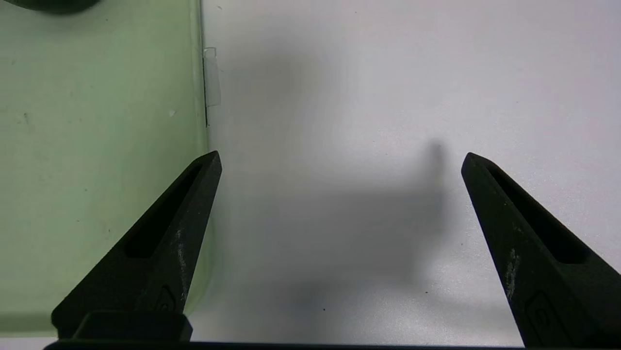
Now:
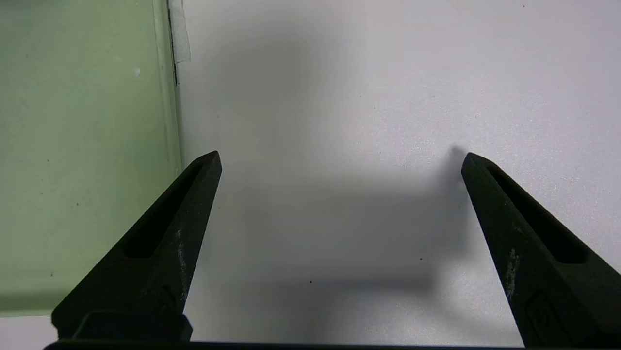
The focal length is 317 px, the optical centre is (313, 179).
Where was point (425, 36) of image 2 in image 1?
[433, 91]
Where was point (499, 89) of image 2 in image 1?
[498, 141]
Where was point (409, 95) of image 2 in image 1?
[417, 143]
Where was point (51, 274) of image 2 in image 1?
hidden
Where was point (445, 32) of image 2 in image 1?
[450, 88]
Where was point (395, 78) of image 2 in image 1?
[405, 128]
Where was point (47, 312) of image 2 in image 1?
hidden
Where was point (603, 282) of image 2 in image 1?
on the gripper
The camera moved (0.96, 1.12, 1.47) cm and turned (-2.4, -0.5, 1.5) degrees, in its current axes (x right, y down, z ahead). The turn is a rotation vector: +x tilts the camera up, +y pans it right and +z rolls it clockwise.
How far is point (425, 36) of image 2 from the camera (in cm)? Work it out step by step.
In image 1: (433, 91)
Lens distortion: small
With the camera's turn undone = (433, 91) rotated by (2.4, 0.5, -1.5) degrees = (435, 73)
Shift in y = 73 - 36 = 37 px
Pixels from centre = 73 - 179 = -106 px
Depth = (focal length * move down - pixels from centre * move ahead) / shift = (317 * 1.12 - (-106) * 1.47) / 37 = (355.04 - (-155.82)) / 37 = 510.86 / 37 = 13.8 cm
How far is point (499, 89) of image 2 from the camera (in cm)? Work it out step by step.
In image 1: (498, 141)
Lens distortion: small
With the camera's turn undone = (498, 141) rotated by (2.4, 0.5, -1.5) degrees = (502, 122)
Shift in y = 122 - 89 = 33 px
Pixels from centre = 122 - 179 = -57 px
Depth = (focal length * move down - pixels from centre * move ahead) / shift = (317 * 1.12 - (-57) * 1.47) / 33 = (355.04 - (-83.79)) / 33 = 438.83 / 33 = 13.3 cm
